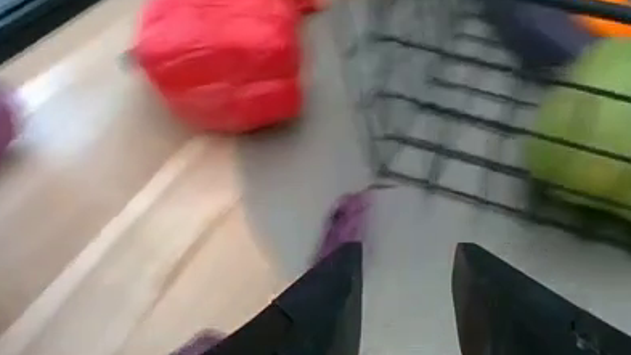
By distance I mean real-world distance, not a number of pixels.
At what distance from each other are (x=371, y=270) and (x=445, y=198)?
6.6 centimetres

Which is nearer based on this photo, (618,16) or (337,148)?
(618,16)

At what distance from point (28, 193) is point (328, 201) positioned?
0.163 m

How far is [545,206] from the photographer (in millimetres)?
277

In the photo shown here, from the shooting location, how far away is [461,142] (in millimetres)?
317

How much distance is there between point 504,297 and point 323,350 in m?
0.030

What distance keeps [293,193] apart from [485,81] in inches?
6.58

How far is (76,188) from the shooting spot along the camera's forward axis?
30.0 centimetres

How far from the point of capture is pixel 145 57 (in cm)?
29.2

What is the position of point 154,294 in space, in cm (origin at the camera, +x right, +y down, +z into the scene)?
(-7.4, 5.4, 24.9)

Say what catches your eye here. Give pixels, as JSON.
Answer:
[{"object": "basket", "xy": [551, 93]}, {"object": "purple strand", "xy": [346, 222]}]

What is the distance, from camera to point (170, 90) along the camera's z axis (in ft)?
0.960

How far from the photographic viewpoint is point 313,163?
312 mm

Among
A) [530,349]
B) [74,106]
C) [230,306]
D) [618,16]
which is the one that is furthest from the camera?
[74,106]

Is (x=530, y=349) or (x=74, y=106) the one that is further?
(x=74, y=106)

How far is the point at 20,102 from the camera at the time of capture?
0.361 metres

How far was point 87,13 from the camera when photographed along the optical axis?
1.487 feet

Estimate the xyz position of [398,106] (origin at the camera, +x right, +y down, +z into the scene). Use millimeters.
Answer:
(56, -47, 345)
